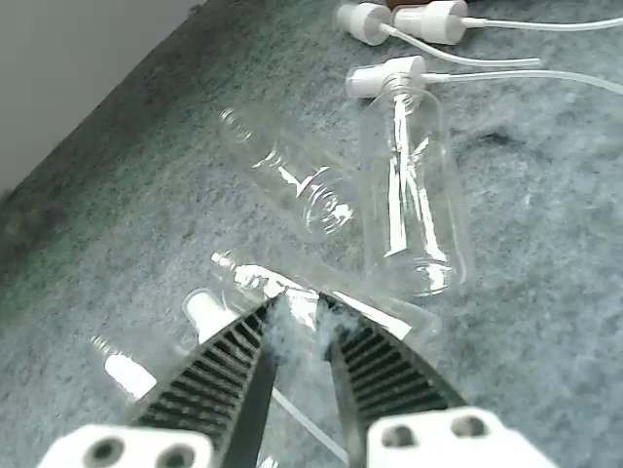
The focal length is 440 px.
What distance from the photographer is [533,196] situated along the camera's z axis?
189 mm

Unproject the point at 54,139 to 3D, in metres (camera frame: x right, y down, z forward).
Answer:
(-0.245, -0.088, 0.419)

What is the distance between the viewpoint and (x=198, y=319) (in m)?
0.218

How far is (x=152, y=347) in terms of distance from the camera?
0.243 meters

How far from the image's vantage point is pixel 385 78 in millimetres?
241

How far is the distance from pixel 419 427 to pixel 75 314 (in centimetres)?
27.2

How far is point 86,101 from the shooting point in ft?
1.378

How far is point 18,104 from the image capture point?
15.31 inches

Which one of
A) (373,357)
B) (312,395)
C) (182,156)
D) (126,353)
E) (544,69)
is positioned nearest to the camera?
(373,357)

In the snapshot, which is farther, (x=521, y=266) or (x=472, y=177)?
(x=472, y=177)

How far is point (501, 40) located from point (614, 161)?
0.099 meters

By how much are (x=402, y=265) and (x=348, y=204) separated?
0.160ft

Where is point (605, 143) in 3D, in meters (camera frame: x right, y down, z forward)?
(0.124, -0.038, 0.186)

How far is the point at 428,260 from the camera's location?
0.196 m

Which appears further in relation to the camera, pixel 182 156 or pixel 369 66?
pixel 182 156

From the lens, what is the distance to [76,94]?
1.352 feet

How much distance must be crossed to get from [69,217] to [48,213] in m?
0.033
